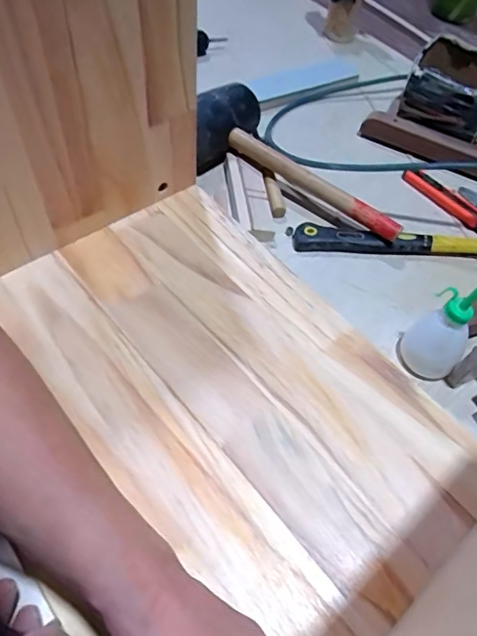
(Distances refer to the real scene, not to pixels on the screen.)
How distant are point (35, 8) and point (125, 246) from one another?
0.238 m

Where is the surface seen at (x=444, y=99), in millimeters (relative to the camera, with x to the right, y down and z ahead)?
(308, -327, 705)

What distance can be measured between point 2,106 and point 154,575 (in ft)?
1.151

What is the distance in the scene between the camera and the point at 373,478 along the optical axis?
414 millimetres

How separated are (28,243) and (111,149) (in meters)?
0.127

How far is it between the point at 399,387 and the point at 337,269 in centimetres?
19.9

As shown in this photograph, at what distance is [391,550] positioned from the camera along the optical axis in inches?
15.15

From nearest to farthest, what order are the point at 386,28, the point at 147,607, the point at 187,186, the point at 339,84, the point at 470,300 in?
the point at 147,607, the point at 470,300, the point at 187,186, the point at 339,84, the point at 386,28

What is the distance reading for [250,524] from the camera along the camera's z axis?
1.276 ft

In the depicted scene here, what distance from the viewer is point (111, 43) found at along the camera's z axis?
15.83 inches

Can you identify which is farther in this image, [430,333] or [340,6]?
[340,6]

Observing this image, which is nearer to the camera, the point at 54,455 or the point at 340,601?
the point at 54,455

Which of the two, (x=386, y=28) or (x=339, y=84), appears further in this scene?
(x=386, y=28)

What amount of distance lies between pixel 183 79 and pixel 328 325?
28.1 centimetres

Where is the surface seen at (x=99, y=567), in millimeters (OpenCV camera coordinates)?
(-68, 123, 252)

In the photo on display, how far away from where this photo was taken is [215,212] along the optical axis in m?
0.580

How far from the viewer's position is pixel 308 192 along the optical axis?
66.3 cm

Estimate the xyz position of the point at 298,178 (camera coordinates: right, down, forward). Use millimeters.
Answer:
(81, -187, 644)

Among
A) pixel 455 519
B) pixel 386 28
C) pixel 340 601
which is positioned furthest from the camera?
pixel 386 28

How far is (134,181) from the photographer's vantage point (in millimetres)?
532

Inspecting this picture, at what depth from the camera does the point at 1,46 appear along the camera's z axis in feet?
1.151

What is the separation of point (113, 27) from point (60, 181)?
0.149 meters

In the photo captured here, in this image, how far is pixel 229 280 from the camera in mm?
525
